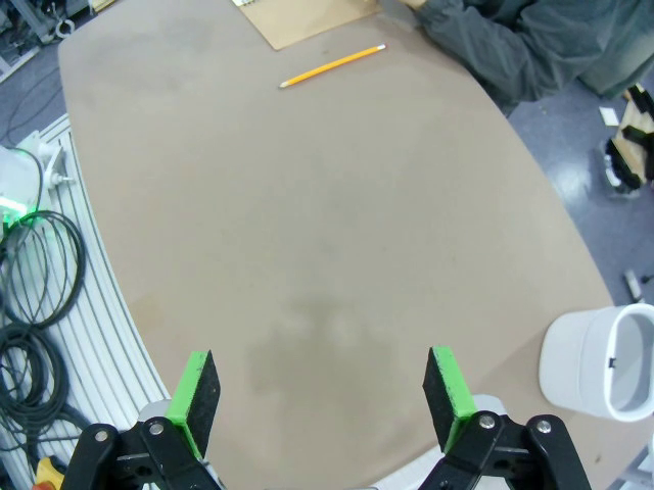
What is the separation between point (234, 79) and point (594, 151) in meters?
1.825

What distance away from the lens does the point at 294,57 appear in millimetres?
501

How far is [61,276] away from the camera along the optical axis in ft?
1.857

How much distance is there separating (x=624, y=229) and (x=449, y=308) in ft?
5.468

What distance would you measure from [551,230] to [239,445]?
503mm

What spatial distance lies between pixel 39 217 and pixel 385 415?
703 mm

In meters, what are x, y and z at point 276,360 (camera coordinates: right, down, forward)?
(-0.060, 0.124, 0.417)

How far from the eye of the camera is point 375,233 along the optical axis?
0.451 meters

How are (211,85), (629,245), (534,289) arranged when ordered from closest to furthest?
1. (534,289)
2. (211,85)
3. (629,245)

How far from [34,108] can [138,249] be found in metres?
1.864

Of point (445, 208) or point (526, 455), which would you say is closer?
point (526, 455)

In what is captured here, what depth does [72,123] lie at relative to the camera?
1.552 ft

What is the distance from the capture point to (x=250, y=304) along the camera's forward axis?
0.429 metres

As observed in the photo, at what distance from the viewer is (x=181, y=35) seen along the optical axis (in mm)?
509

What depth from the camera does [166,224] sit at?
1.461ft

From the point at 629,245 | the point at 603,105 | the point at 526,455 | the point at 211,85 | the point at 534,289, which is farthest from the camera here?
the point at 603,105

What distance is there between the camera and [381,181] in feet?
1.524

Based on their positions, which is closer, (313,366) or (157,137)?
(313,366)

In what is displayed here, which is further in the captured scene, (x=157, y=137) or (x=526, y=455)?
(x=157, y=137)

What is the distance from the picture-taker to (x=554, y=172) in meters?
1.460

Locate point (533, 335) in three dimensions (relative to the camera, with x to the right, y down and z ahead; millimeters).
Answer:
(273, 108, 432)

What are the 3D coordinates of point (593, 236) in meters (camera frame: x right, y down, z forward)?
(1.228, -0.082, 1.408)

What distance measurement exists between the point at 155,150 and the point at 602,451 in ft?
2.626
